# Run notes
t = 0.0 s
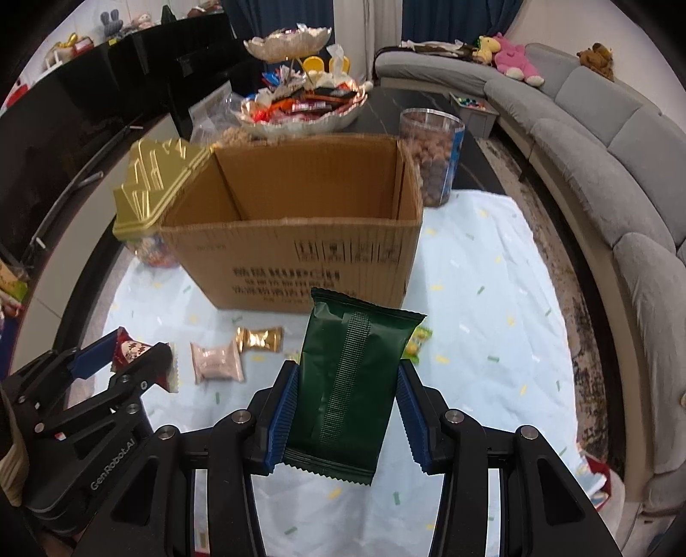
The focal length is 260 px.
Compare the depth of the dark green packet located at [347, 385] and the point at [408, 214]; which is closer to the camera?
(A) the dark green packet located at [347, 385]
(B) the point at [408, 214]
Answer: A
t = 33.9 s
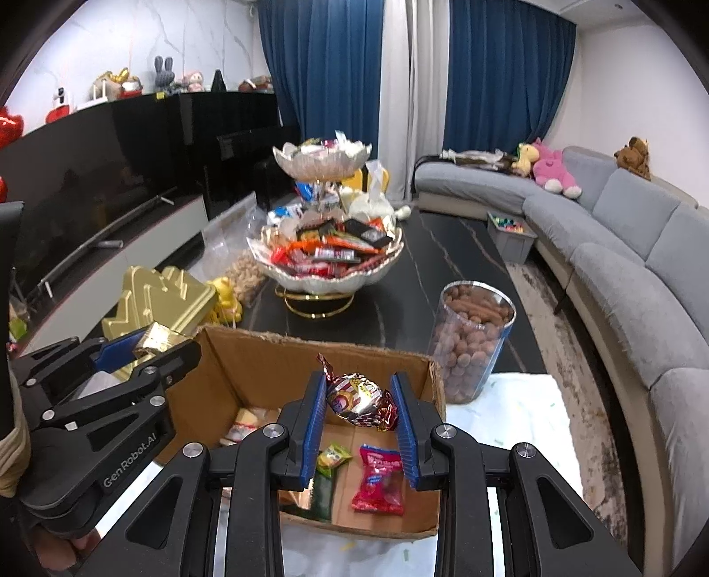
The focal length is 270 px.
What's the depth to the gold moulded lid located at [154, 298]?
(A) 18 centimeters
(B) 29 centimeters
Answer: B
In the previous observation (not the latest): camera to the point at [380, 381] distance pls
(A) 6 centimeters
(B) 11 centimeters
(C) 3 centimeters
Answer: B
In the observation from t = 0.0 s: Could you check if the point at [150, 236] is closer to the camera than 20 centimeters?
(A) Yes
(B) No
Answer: B
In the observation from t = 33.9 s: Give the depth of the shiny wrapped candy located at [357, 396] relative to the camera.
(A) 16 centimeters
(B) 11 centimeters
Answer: B
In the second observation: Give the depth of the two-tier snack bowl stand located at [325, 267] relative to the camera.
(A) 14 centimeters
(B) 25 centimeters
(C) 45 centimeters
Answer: C
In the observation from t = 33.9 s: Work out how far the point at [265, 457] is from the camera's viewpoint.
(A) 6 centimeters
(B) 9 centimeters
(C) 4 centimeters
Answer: A
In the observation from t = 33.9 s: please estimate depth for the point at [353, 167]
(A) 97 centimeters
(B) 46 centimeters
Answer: B
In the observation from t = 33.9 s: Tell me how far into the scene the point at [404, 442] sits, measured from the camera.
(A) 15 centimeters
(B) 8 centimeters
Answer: B
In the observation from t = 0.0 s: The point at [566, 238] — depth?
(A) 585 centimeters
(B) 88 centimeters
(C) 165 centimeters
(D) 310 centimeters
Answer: B
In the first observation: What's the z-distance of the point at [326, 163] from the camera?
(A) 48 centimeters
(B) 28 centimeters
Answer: B
